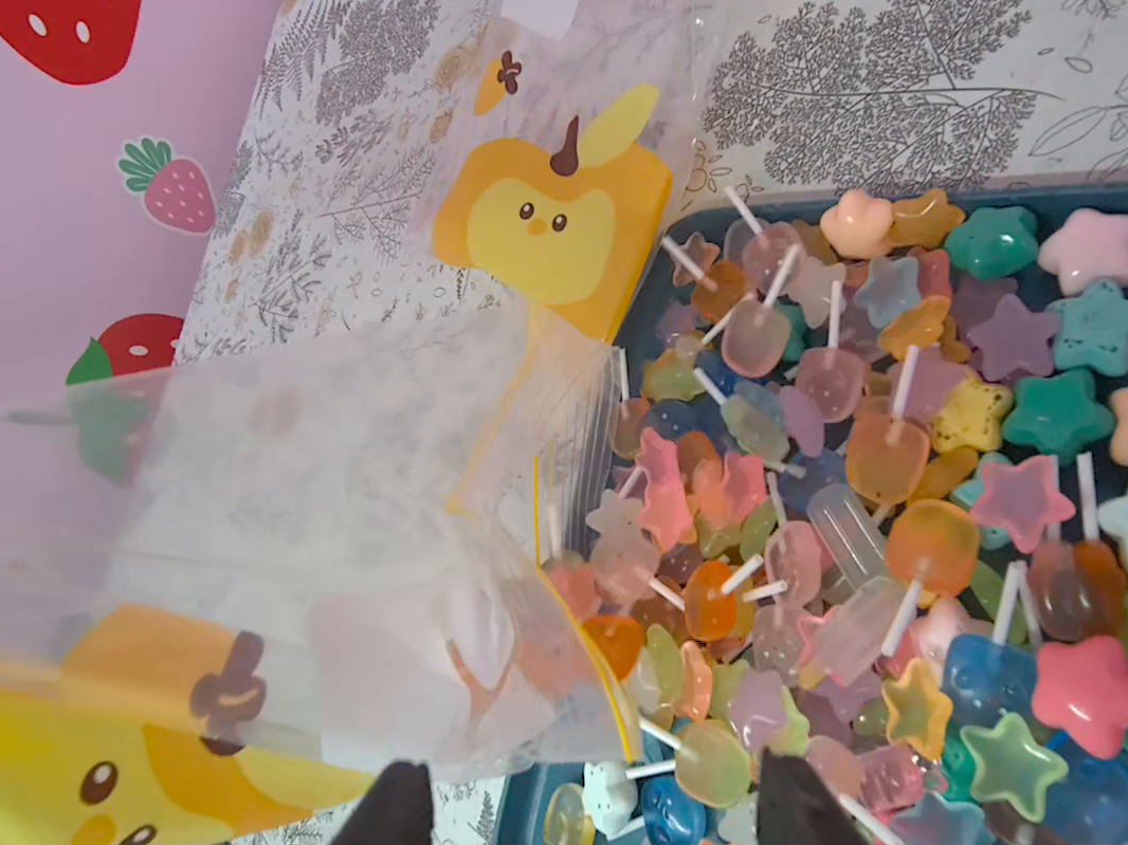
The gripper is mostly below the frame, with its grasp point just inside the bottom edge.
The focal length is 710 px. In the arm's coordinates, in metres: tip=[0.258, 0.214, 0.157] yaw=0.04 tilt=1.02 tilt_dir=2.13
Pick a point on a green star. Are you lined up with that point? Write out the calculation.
Green star: at (1057, 421)
Going straight down, the gripper lands at: (893, 756)
Error right in the picture: about 0.052 m
Error up in the picture: about 0.075 m
Picture right, in the arm's axes = (cos(yaw), sin(yaw)) = (cos(0.04), sin(0.04)) = (0.999, 0.040)
Picture up, in the arm's axes = (-sin(yaw), cos(yaw)) = (-0.040, 0.999)
Move = error right * picture right + error up * picture up = 0.052 * (0.999, 0.040) + 0.075 * (-0.040, 0.999) = (0.049, 0.077) m
Goal = tip + move = (0.258, 0.214) + (0.049, 0.077) = (0.307, 0.291) m
Distance to move = sqrt(0.049^2 + 0.077^2) = 0.091 m
Lined up (within 0.02 m)? 0.091 >= 0.02, so no
